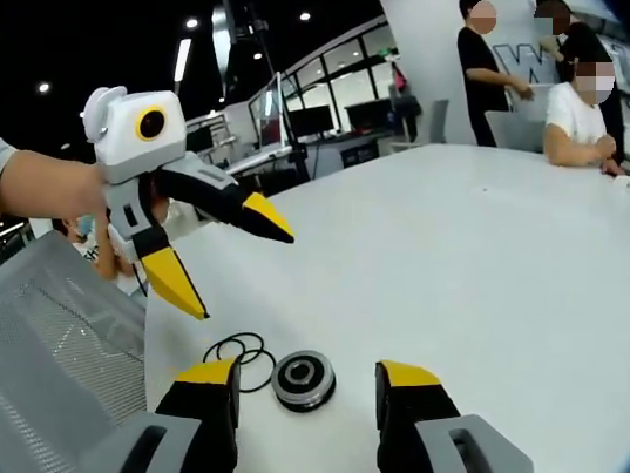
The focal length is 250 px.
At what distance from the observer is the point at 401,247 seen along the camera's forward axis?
0.27 metres

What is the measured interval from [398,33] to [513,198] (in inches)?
79.85

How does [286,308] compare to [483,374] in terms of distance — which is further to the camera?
[286,308]

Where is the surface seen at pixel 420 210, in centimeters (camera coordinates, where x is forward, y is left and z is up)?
(34.4, -15.6, 3.8)

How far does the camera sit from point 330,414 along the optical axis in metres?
0.12

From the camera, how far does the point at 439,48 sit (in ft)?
3.99

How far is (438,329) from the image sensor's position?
16.1 centimetres

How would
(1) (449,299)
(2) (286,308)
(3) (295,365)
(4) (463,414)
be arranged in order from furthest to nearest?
(2) (286,308) → (1) (449,299) → (3) (295,365) → (4) (463,414)

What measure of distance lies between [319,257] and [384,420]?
232 millimetres

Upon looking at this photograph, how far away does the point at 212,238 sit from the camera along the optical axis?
45.6cm

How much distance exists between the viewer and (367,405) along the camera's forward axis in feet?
0.41

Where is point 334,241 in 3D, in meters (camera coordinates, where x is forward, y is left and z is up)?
(0.326, -0.026, -0.006)

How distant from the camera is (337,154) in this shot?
5.658 feet

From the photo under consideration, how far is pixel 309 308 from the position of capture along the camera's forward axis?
0.22m

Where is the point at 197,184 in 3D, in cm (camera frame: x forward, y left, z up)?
(17.4, 9.0, 4.0)

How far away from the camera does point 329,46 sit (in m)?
2.57

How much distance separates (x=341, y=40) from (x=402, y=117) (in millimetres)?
1642

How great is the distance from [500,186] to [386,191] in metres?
0.22

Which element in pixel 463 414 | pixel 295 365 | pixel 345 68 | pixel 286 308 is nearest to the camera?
pixel 463 414

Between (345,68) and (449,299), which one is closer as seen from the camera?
(449,299)

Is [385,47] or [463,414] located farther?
[385,47]

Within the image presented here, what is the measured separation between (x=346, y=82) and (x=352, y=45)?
541 mm

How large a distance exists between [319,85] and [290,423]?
12.436ft
